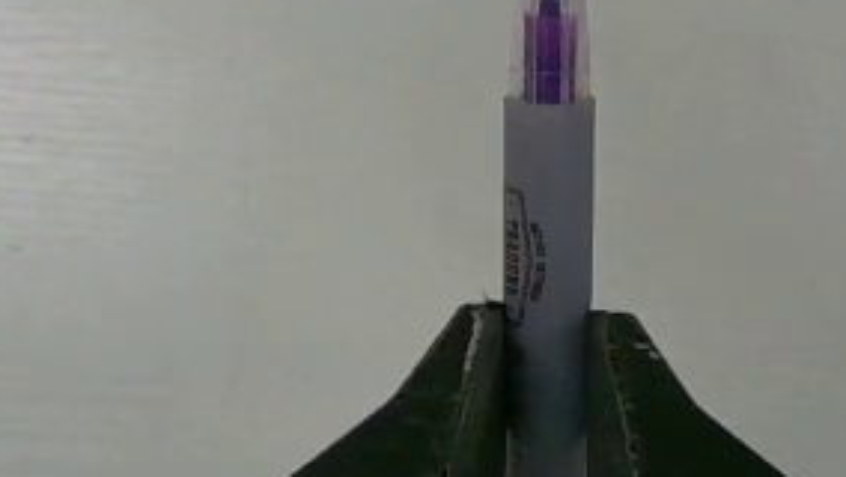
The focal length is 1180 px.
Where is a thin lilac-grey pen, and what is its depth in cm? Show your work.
Pixel: (549, 102)
Edge pixels: (503, 287), (590, 287)
Apparent size = 590 - 503 = 87 px
Physical size ≈ 1.1 cm
Depth = focal length * physical size / apparent size = 1180 * 1.1 / 87 = 14.9 cm
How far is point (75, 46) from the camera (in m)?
0.281
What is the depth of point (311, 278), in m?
0.285
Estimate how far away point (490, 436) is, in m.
0.111
